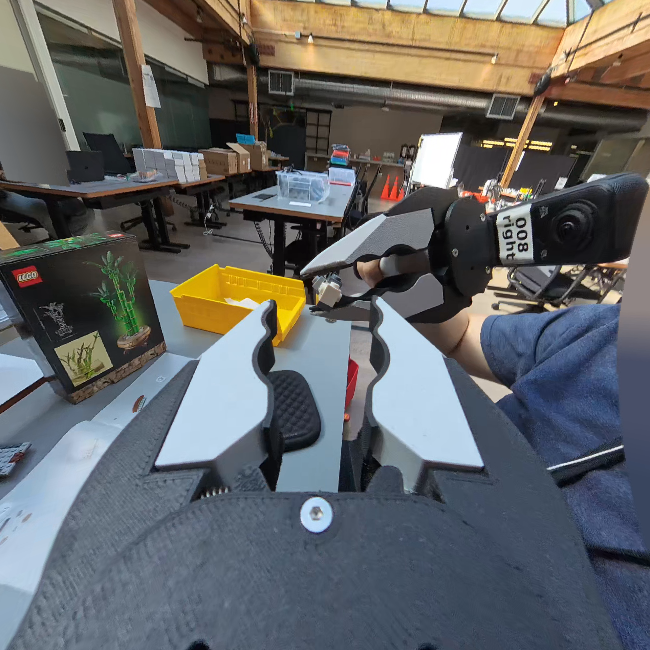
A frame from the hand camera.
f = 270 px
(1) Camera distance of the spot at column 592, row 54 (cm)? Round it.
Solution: 469cm
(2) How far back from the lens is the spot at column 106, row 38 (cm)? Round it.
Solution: 449cm
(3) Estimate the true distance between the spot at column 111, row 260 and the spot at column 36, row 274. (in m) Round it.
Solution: 0.10m
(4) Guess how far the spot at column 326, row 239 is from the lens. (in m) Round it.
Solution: 2.26m
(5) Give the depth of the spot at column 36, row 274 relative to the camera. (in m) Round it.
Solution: 0.39m
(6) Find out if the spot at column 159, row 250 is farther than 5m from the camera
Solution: Nope
